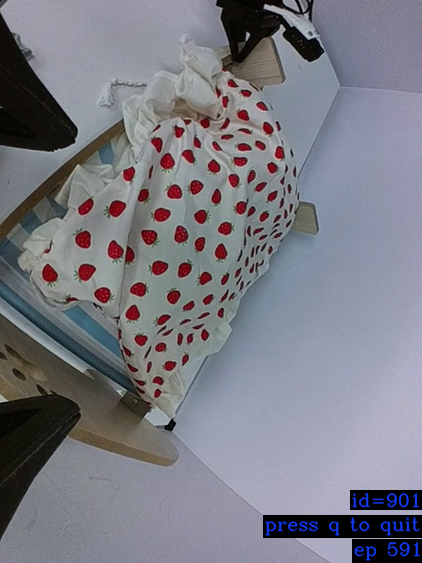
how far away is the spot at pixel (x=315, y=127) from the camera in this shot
Approx. 73.0 centimetres
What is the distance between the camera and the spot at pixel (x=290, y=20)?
Approx. 27.9 centimetres
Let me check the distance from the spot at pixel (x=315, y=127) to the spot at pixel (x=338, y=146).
Approx. 8.3 centimetres
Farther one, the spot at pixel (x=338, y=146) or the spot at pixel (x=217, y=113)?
The spot at pixel (x=338, y=146)
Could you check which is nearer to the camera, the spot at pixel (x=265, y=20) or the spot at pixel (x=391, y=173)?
The spot at pixel (x=265, y=20)
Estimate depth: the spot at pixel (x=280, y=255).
Approx. 74.0 centimetres
